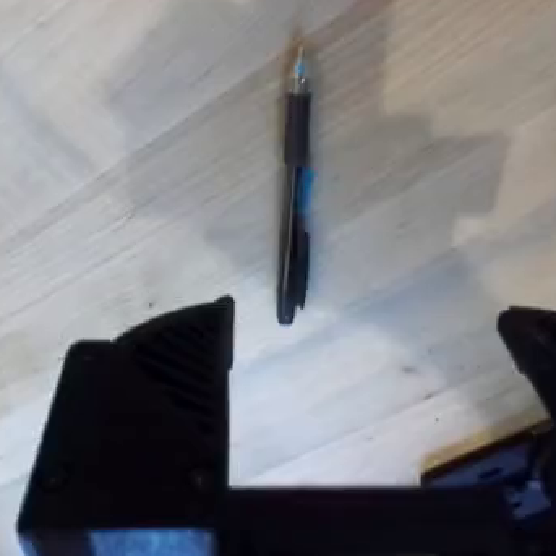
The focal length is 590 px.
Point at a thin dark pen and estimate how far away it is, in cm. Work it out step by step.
Location: (292, 190)
Endpoints: (290, 323), (303, 53)
Size in the image = √((303 − 290)² + (323 − 53)²) = 270 px
Real size ≈ 13.9 cm
Depth = focal length × real size / size in the image = 590 × 13.9 / 270 = 30.4 cm
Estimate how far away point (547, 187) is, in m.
0.300
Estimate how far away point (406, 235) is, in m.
0.312
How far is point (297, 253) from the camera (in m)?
0.309
